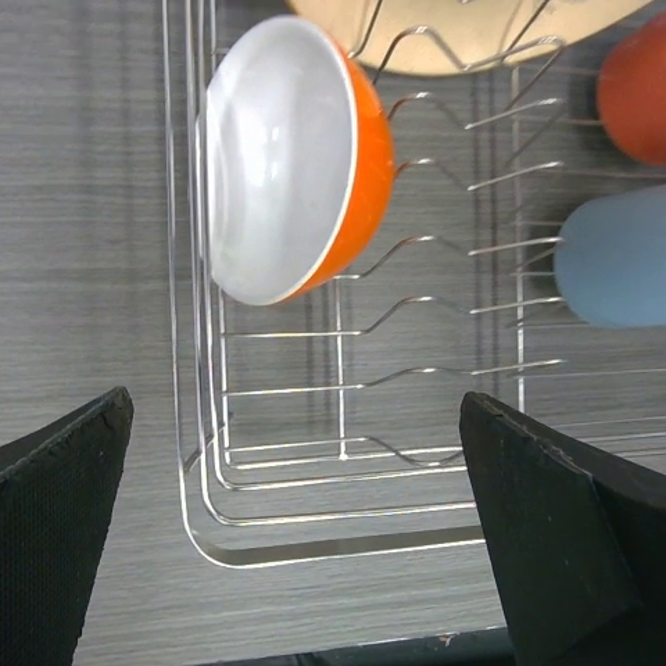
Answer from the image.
Prompt: Is a small leftward camera yaw a good way to centre the grey-blue cup?
(A) yes
(B) no
Response: B

Prompt: If you pull the grey-blue cup toward the centre of the photo, on which side of it are you, left or right?
(A) right
(B) left
Response: B

